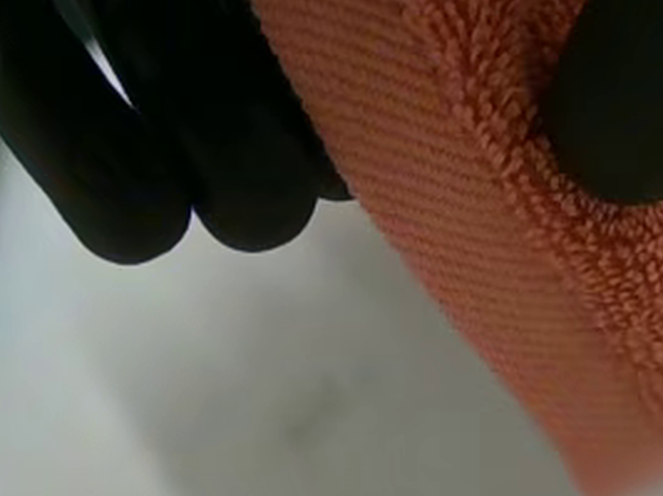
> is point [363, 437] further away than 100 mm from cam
yes
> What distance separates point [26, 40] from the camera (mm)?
roughly 117 mm
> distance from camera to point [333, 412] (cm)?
roughly 20.8 cm
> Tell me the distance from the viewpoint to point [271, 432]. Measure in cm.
roughly 21.3 cm
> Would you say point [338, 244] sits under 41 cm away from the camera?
yes
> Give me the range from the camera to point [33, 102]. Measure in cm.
roughly 11.8 cm
